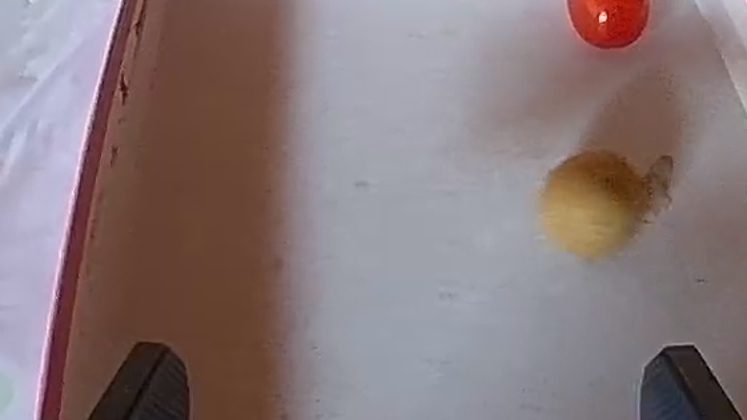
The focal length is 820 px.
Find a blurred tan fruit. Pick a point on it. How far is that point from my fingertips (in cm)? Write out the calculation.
Where the fingertips would meet: at (409, 348), depth ≈ 13.1 cm
Blurred tan fruit: at (590, 207), depth ≈ 18.5 cm
Ahead = object depth - fingertip depth = 18.5 - 13.1 = 5.4 cm
Right of the fingertips ≈ 4.2 cm
Down from the fingertips ≈ -1.8 cm
Total distance = √(ahead² + right² + down²) = √(5.4² + 4.2² + (-1.8)²) = 7.1 cm
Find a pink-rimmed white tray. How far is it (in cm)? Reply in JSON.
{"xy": [100, 126], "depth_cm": 18.2}
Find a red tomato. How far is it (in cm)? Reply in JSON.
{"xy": [607, 3], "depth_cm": 24.0}
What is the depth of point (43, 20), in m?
0.24
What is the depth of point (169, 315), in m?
0.18
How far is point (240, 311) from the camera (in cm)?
18.1
